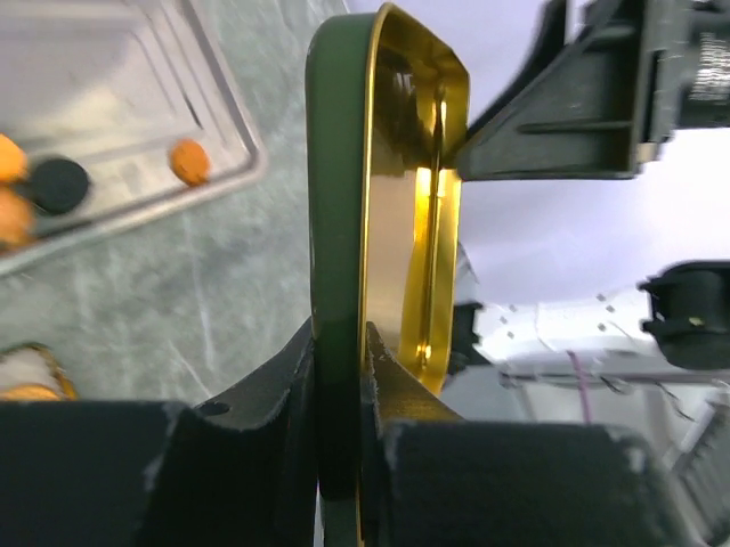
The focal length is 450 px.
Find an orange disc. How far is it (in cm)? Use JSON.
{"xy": [188, 158], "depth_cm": 45.3}
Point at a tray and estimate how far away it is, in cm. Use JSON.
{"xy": [118, 79], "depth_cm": 41.8}
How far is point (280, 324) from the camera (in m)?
0.520
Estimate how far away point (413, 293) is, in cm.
24.5
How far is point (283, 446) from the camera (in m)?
0.067
